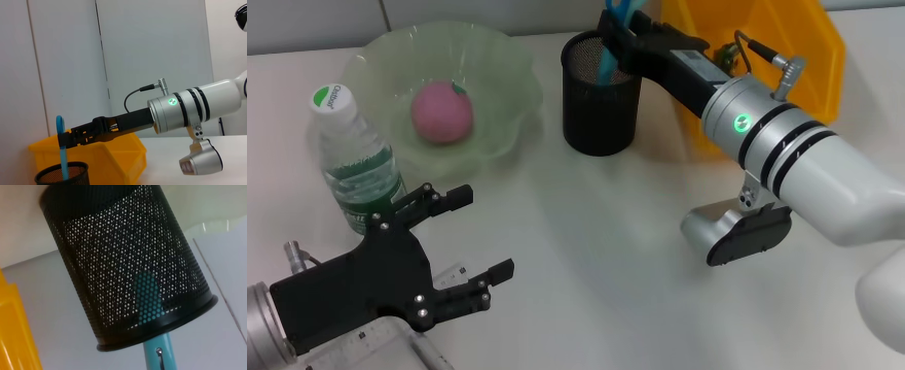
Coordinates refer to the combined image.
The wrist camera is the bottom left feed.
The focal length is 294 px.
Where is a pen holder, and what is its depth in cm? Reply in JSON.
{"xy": [127, 259], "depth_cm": 16.2}
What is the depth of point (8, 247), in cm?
26.3
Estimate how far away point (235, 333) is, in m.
0.44
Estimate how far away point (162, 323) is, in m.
0.15
